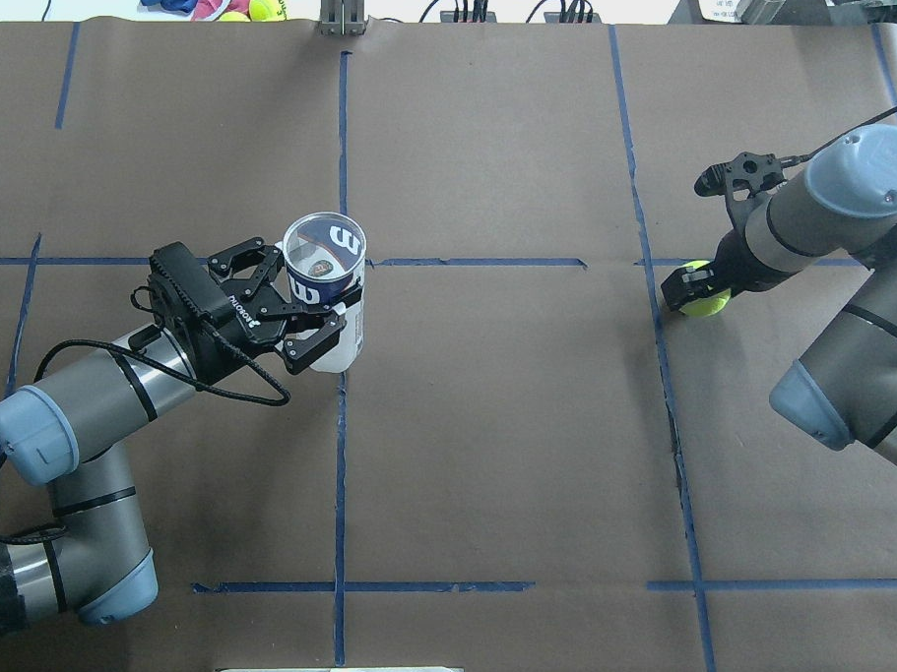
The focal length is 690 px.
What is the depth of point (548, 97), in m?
0.990
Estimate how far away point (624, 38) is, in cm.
103.0
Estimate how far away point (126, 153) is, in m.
0.951
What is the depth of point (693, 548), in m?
0.774
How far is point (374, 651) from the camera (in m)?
0.733
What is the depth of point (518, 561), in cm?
76.7
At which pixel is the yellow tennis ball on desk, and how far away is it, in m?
(263, 5), 1.115 m
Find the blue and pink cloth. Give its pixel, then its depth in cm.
(203, 3), 117.1 cm
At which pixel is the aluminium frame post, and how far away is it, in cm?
(343, 12), 99.2 cm
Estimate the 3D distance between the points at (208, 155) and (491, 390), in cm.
49.6
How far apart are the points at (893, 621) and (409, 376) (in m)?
0.594
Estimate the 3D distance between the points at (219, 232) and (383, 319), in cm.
24.9
